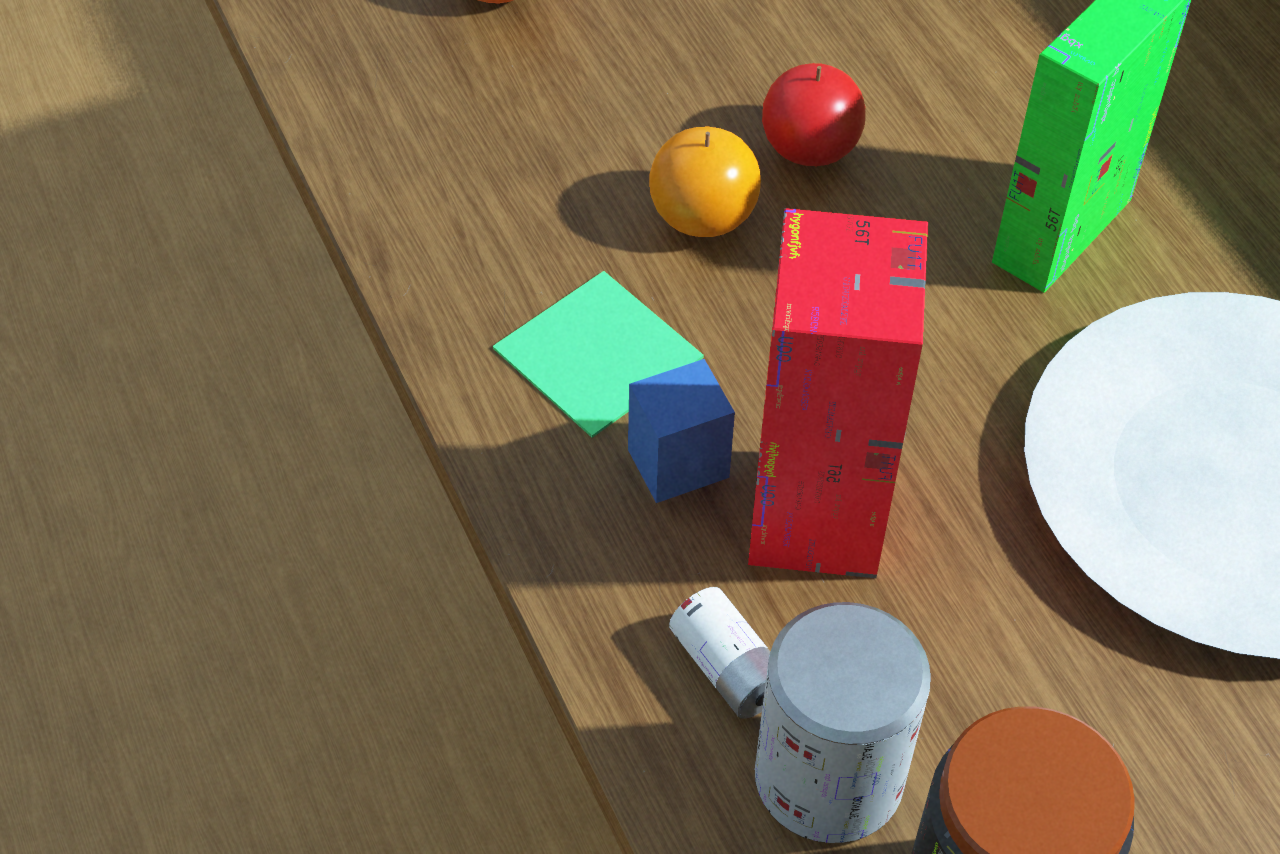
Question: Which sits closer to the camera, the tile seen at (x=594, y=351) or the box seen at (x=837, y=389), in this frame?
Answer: box

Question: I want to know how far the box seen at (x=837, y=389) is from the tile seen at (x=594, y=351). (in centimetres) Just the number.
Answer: 24.5

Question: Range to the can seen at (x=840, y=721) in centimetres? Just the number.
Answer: 91.2

